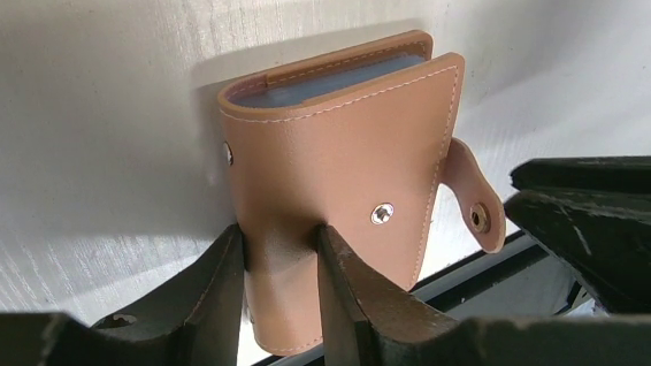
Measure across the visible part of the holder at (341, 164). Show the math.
True size ≈ 8.3 cm
Opposite edges: (238, 223), (475, 160)
Size in pixels = sqrt((475 - 238)^2 + (223 - 160)^2) = 245 px
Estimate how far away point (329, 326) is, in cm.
10.5
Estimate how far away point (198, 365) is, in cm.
6.5
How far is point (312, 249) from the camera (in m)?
0.148
